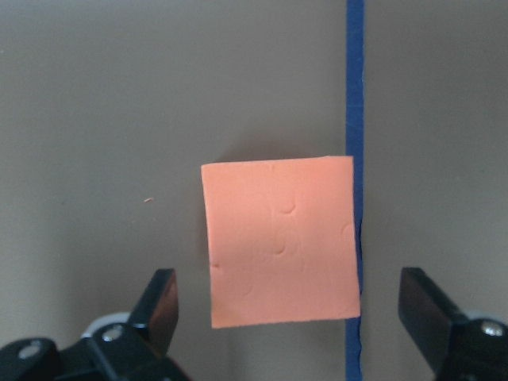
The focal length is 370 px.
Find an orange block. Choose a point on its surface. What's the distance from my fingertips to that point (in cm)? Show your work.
Where the fingertips would meet: pixel (287, 279), depth ≈ 15.9 cm
Orange block: pixel (279, 214), depth ≈ 14.1 cm
Forward = object depth − fingertip depth = 14.1 − 15.9 = -1.8 cm
Right of the fingertips ≈ -0.4 cm
Down from the fingertips ≈ -2.9 cm
Distance = √(forward² + right² + down²) = √((-1.8)² + (-0.4)² + (-2.9)²) = 3.4 cm
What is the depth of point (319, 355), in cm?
21.1
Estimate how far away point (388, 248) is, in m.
0.208
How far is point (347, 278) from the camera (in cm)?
14.4
